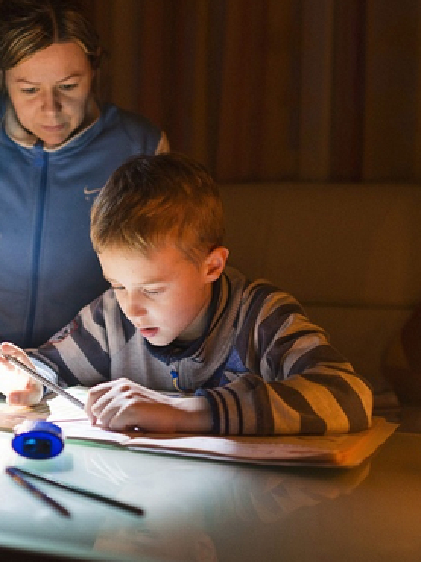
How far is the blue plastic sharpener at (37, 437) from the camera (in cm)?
98.2
